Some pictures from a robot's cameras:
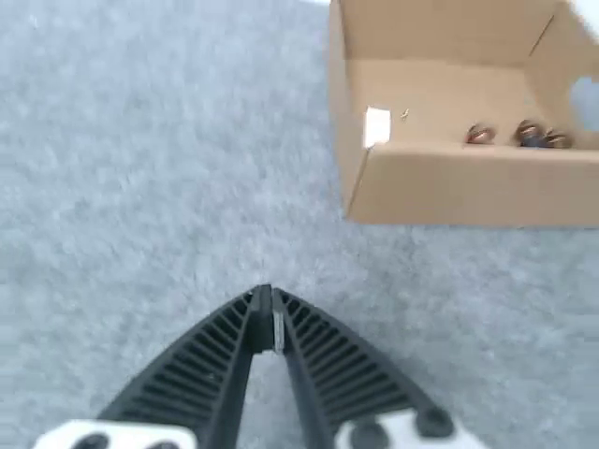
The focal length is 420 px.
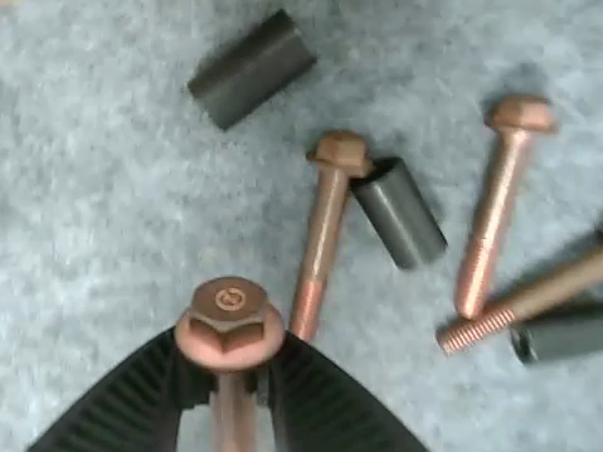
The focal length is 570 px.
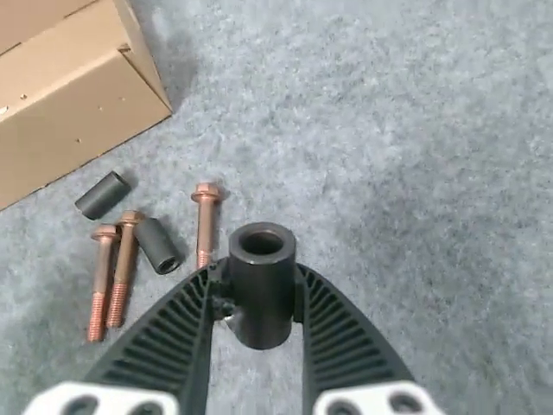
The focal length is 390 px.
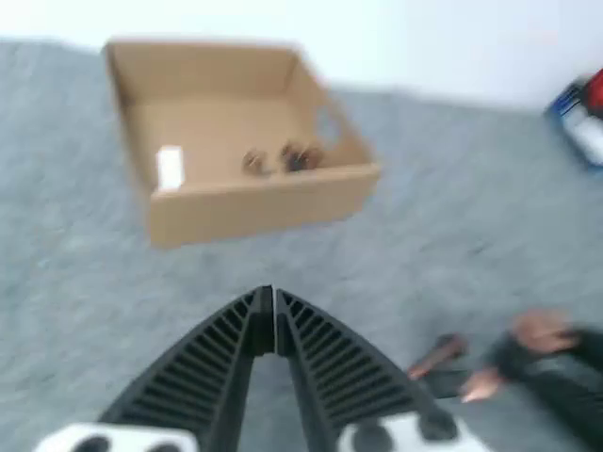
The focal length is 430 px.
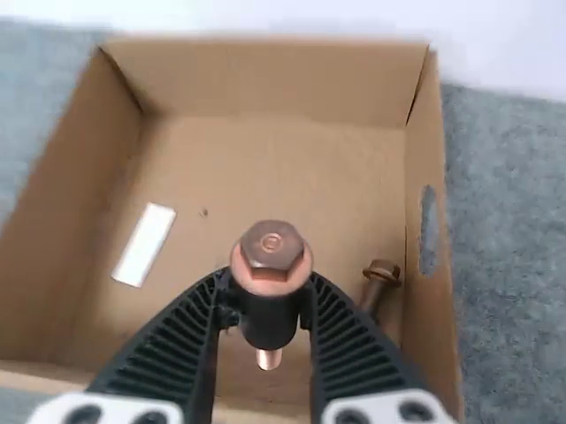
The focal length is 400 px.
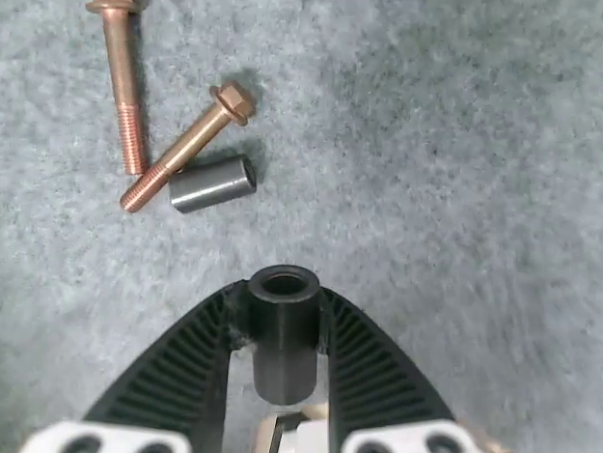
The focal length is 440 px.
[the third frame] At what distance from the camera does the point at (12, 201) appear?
Roughly 29.7 cm
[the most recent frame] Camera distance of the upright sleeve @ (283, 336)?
Roughly 11.6 cm
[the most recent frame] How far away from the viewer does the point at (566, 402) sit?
Roughly 20.6 cm
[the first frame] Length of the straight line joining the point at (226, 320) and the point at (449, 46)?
Roughly 32.0 cm
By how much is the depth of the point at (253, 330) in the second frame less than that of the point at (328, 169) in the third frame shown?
13.7 cm
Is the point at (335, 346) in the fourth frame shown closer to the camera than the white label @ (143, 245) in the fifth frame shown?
Yes
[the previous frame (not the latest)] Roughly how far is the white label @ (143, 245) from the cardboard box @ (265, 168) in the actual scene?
Roughly 8.8 cm
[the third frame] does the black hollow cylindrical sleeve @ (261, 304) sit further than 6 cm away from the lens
Yes
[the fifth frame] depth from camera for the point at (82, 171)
Roughly 22.3 cm
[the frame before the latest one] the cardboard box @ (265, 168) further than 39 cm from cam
No
